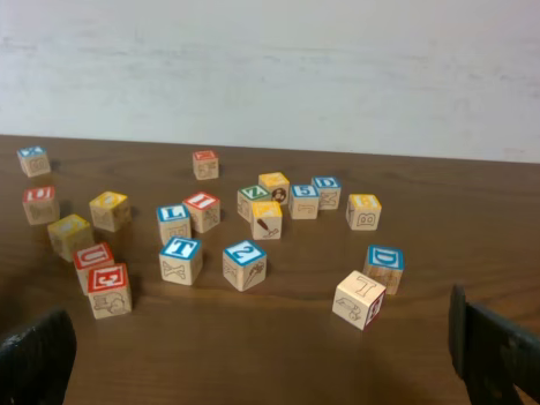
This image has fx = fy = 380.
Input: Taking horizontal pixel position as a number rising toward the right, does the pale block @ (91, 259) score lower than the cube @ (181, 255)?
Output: yes
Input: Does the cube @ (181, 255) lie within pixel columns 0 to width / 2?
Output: yes
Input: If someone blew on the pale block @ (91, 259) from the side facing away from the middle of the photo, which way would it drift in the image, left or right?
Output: right
